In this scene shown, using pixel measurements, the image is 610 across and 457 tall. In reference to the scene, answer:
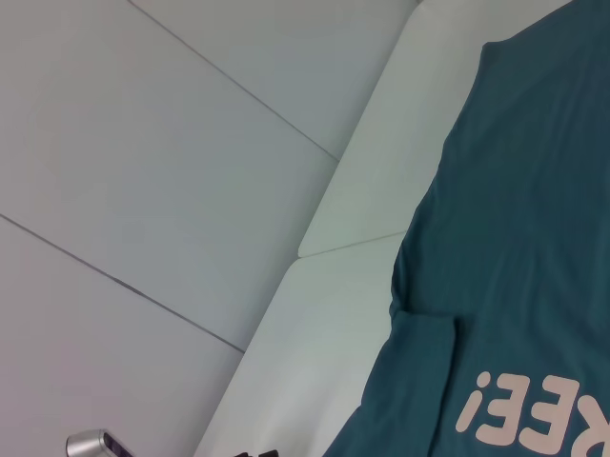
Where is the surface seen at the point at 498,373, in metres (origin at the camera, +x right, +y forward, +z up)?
(0.145, 0.448, -0.109)

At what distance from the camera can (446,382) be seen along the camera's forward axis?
490 mm

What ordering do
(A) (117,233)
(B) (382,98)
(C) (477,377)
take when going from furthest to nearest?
(B) (382,98) > (A) (117,233) > (C) (477,377)

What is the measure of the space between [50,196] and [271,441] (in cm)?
47.7

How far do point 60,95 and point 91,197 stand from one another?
0.158 meters

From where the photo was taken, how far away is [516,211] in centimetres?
53.8

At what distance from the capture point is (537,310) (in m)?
0.450

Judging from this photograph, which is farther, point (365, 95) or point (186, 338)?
point (365, 95)

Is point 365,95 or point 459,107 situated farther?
point 365,95

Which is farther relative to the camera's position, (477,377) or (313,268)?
(313,268)

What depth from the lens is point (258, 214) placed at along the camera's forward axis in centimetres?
100.3

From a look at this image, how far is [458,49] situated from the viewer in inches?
34.52

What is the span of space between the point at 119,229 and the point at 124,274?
0.228 feet

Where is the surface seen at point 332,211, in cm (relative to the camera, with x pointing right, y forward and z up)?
(3.6, 93.9, 3.3)

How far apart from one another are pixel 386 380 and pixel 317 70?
0.699 metres

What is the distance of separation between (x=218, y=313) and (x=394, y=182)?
37.1 cm

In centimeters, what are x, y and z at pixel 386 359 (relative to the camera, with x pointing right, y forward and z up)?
(7.4, 56.4, -12.4)

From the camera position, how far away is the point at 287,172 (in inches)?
40.81

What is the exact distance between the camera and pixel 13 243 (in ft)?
2.704

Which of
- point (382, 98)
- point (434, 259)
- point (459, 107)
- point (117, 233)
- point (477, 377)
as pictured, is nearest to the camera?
point (477, 377)

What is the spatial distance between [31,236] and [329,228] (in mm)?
435

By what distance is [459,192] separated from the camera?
633 millimetres

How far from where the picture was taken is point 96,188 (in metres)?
0.884
